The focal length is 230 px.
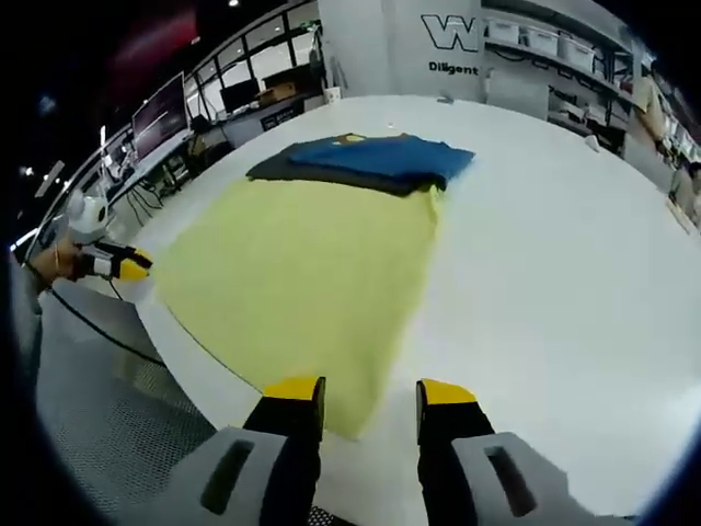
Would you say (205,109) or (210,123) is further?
(205,109)

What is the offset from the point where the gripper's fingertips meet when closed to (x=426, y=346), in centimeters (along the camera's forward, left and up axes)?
(1.6, -3.0, 0.8)

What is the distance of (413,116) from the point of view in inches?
20.34

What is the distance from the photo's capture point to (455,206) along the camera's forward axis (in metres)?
0.233

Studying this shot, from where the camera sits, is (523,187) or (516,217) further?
(523,187)

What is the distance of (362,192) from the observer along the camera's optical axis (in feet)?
0.877

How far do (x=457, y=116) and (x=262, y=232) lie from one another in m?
0.622

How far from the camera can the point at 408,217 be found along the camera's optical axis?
22.5 cm

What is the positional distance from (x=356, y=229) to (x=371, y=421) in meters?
0.169

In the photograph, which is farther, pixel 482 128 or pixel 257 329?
pixel 482 128

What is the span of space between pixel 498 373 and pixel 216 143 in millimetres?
3110

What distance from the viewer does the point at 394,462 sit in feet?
0.324

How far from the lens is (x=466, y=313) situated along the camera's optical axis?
15.4 centimetres

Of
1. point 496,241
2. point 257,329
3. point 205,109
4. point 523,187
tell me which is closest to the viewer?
point 257,329

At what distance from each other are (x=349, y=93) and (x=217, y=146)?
1611 mm

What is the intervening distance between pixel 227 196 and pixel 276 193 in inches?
4.67

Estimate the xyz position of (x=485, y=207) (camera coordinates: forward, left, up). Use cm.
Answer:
(22.7, -13.8, 7.5)

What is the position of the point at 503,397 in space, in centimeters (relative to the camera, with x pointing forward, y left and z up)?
(11.1, -8.8, -7.7)

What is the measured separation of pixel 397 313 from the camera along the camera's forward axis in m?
0.161

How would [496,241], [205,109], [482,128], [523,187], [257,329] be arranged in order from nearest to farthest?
[257,329], [496,241], [523,187], [482,128], [205,109]

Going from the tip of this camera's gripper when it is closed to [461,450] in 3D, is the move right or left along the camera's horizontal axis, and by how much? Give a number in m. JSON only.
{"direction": "right", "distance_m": 0.017}

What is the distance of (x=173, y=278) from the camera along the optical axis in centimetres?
22.5

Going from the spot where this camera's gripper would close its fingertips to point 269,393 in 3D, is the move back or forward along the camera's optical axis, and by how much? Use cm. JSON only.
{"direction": "back", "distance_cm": 4.6}

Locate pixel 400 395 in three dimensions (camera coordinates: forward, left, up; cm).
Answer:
(12.6, -2.2, -7.3)

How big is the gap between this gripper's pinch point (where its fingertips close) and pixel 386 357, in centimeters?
1.4

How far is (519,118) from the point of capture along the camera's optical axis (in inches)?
21.63

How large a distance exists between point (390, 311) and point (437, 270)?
2.15 inches
